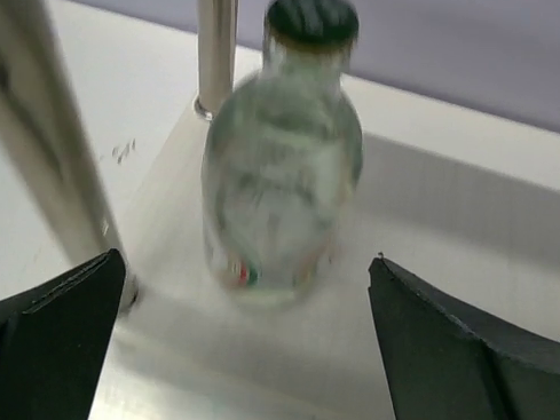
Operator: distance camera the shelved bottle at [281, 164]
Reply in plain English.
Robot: About 6.1 inches.
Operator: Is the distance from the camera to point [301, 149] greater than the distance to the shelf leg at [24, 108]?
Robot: yes
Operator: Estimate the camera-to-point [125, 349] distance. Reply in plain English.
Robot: Roughly 9.1 inches.
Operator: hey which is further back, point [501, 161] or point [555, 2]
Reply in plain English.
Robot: Point [501, 161] is the farther one.
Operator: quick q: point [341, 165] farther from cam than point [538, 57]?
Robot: no
